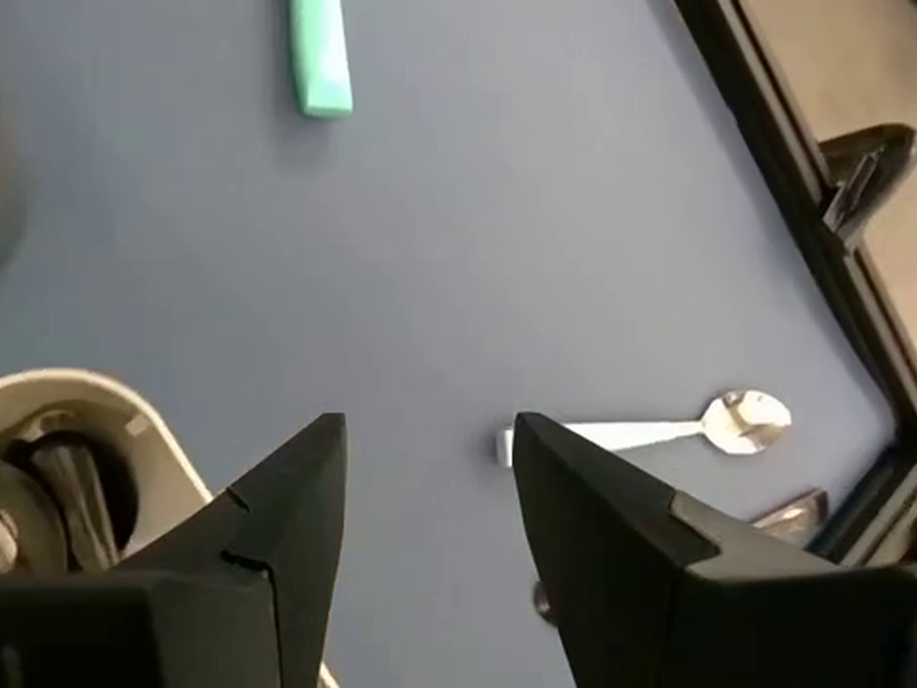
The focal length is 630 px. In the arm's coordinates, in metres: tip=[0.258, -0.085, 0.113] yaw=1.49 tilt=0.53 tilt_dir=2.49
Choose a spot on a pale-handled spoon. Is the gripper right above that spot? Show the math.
Pale-handled spoon: at (744, 421)
Going straight down, the gripper lands at: (318, 420)
Error right in the picture ≈ 0.199 m
Error up in the picture ≈ -0.003 m
Picture right, in the arm's axes = (cos(yaw), sin(yaw)) = (cos(1.49), sin(1.49)) = (0.081, 0.997)
Picture up, in the arm's axes = (-sin(yaw), cos(yaw)) = (-0.997, 0.081)
Move = error right × picture right + error up × picture up = 0.199 × (0.081, 0.997) + (-0.003) × (-0.997, 0.081) = (0.019, 0.198) m
New position = tip + move = (0.258, -0.085) + (0.019, 0.198) = (0.277, 0.113) m
Distance to move = √(0.019² + 0.198²) = 0.199 m
Lined up (within 0.02 m)? 0.199 ≥ 0.02, so no
